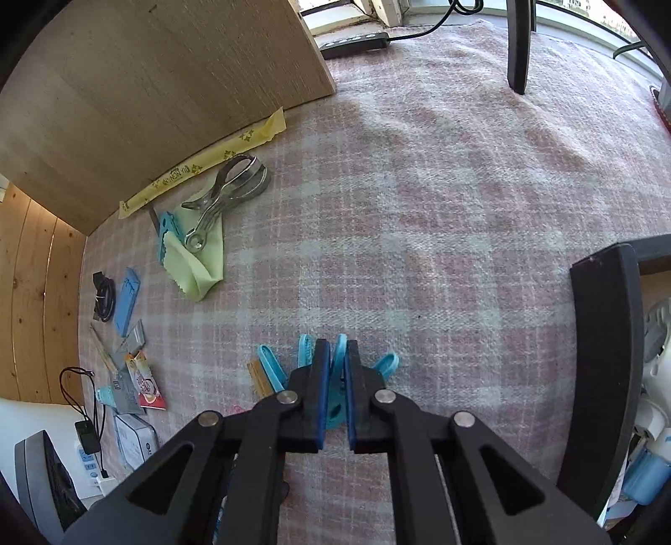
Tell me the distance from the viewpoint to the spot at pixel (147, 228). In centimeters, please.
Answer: 22.7 centimeters
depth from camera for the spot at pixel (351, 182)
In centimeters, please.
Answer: 15.0 centimeters
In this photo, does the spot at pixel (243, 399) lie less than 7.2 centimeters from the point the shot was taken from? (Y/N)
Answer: N
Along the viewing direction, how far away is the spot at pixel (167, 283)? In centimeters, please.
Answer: 19.7 centimeters
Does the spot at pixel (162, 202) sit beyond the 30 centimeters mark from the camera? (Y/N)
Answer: N
